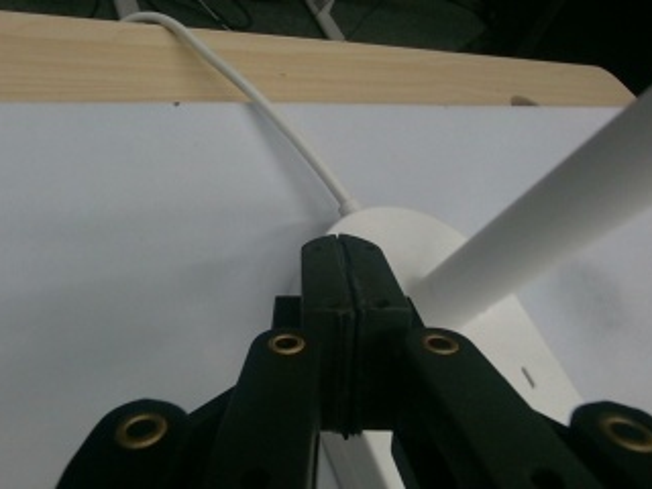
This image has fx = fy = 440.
Question: Which one is more distant from the lens: the surface at 331,139 or the surface at 60,272?
Answer: The surface at 331,139

Question: What's the depth of the surface at 536,98 in this frame in centimeters? Round it.
Answer: 44cm

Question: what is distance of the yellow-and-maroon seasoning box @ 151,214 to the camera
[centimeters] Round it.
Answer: I can't find the yellow-and-maroon seasoning box in this picture.

